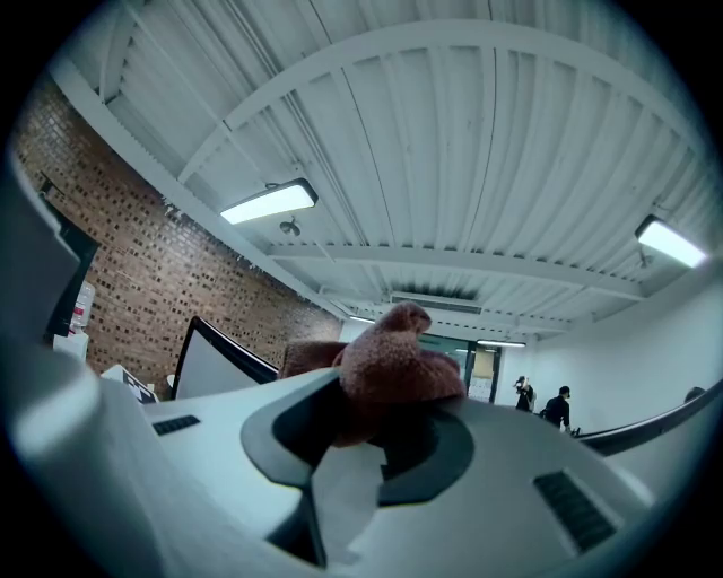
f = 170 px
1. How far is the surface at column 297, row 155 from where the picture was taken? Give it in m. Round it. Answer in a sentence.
The distance between the lens and the surface at column 297, row 155 is 1.1 m.
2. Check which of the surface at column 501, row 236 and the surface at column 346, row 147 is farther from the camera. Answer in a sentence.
Comparing the surface at column 346, row 147 and the surface at column 501, row 236, the more distant object is the surface at column 501, row 236.
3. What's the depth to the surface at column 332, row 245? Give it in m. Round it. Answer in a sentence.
Looking through the camera, the surface at column 332, row 245 is about 2.2 m away.
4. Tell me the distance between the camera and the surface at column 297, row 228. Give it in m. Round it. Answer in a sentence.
Measured from the camera, the surface at column 297, row 228 is 1.4 m away.
